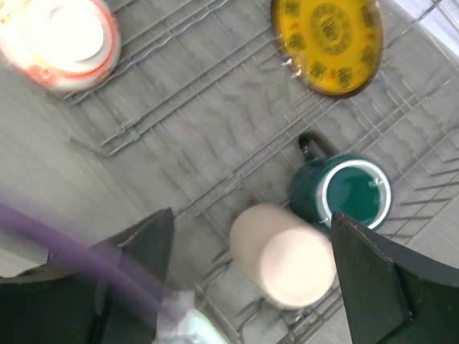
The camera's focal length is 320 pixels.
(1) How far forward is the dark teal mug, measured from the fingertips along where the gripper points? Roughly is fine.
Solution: 0.10 m
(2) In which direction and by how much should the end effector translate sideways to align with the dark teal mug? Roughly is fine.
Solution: Right 0.08 m
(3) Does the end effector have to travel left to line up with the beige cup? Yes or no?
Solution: No
